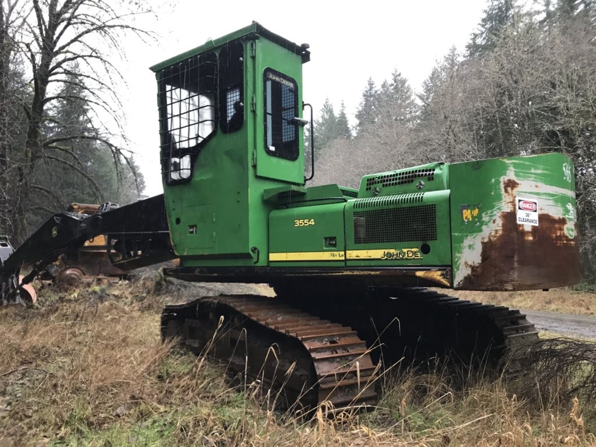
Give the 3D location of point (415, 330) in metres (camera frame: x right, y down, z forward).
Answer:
(1.21, 1.11, 4.78)

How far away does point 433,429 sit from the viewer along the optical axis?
123 inches

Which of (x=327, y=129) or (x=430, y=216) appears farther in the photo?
(x=327, y=129)

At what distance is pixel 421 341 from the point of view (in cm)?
478

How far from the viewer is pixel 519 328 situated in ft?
14.5

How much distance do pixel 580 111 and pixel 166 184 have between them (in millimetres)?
12890

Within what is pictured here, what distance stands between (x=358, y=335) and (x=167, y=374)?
6.49 ft

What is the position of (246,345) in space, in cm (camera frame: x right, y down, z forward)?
(-50, 119, 452)

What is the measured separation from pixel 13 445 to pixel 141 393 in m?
1.01

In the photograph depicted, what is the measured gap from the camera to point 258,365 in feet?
14.7

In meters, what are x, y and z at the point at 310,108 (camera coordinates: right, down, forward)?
(0.13, -1.18, 4.76)

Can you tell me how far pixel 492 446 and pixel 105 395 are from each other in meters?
2.85

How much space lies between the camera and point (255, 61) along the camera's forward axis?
14.5 ft

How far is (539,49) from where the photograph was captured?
15203 mm

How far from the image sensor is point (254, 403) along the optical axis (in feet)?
12.8

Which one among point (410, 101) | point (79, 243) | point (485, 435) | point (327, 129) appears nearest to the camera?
point (485, 435)

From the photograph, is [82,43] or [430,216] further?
[82,43]

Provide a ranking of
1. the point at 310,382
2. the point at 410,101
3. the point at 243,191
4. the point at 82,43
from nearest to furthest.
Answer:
the point at 310,382
the point at 243,191
the point at 82,43
the point at 410,101

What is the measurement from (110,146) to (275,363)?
9.58 m

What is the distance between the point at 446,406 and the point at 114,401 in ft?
8.70

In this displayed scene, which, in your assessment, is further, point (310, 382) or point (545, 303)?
point (545, 303)

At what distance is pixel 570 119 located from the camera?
1301cm

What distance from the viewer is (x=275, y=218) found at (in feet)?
14.6
